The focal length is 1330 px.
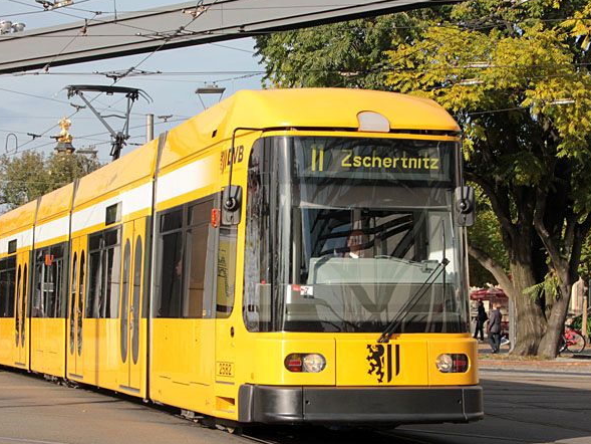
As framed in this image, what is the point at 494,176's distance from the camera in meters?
32.8

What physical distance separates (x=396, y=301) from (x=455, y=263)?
65 cm

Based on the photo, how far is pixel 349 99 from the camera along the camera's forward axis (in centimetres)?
1241

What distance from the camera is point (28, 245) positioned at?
24287 millimetres

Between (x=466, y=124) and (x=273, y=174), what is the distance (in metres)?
20.0

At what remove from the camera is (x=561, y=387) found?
23.7 metres

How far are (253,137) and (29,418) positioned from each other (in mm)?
5321

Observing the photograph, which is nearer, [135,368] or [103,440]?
[103,440]

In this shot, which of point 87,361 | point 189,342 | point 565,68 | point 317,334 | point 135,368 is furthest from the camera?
point 565,68

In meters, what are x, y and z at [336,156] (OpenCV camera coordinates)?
(0.37, -0.58, 11.86)

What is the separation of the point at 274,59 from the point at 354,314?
74.9 feet

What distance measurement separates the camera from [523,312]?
3492cm

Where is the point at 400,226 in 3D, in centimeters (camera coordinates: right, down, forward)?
(93, 4, 1175)

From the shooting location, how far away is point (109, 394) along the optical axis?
66.8 ft

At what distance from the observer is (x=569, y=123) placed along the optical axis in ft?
95.8

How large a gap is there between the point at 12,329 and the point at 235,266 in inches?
563

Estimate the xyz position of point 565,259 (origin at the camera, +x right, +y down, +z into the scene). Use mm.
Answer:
(6825, 951, 33680)

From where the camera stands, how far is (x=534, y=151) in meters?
32.7

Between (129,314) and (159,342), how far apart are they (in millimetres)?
1519

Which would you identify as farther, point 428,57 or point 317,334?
point 428,57

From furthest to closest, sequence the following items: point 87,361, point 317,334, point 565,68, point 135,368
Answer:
point 565,68
point 87,361
point 135,368
point 317,334

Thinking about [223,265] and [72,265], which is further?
[72,265]

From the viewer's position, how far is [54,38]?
25.2 meters
